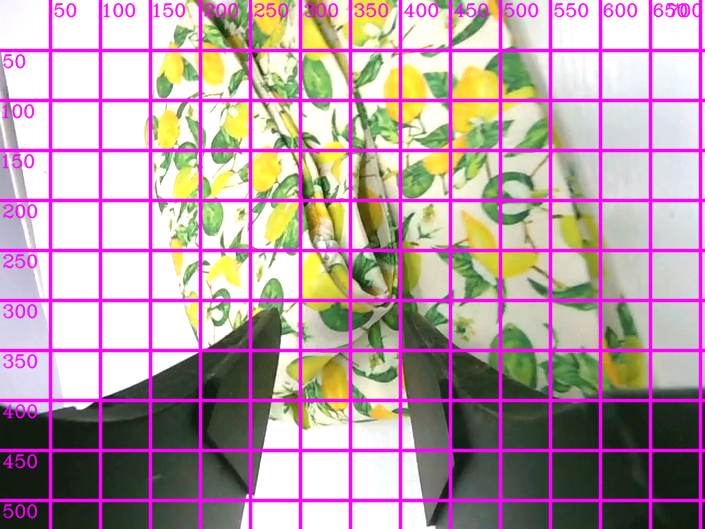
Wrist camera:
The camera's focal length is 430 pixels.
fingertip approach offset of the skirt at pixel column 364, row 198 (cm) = 5.3
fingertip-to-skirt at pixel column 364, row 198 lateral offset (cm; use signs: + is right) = 1.0
